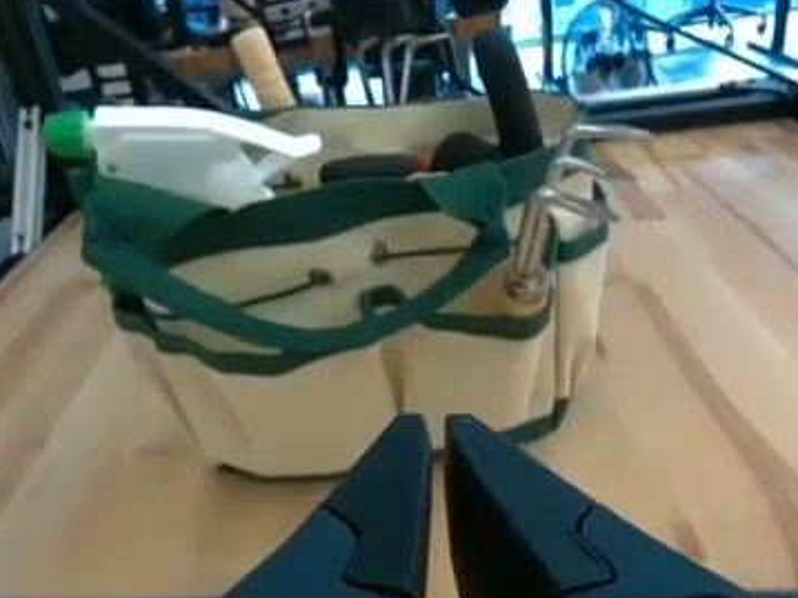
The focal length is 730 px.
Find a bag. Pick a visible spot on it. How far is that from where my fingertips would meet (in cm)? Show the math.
Where the fingertips would meet: pixel (449, 453), depth ≈ 10.9 cm
Bag: pixel (321, 314), depth ≈ 25.6 cm
Ahead = object depth − fingertip depth = 25.6 − 10.9 = 14.7 cm
Right of the fingertips ≈ -3.1 cm
Down from the fingertips ≈ -2.4 cm
Distance = √(ahead² + right² + down²) = √(14.7² + (-3.1)² + (-2.4)²) = 15.2 cm
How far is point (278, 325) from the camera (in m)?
0.257
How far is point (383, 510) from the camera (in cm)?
7.5
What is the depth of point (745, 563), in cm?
26.5
